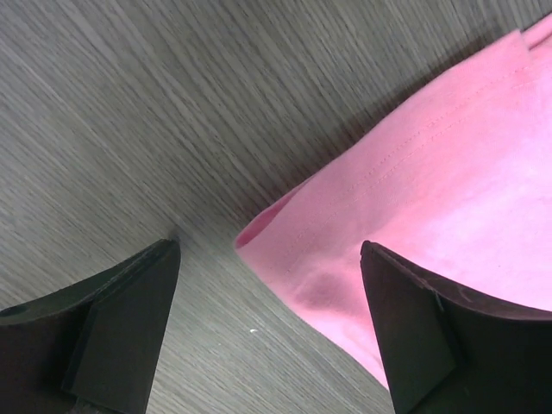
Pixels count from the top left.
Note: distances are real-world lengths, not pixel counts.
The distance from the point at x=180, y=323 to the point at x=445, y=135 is 0.154 m.
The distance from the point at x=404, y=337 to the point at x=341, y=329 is 0.071 m.
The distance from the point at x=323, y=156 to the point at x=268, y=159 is 0.024 m.
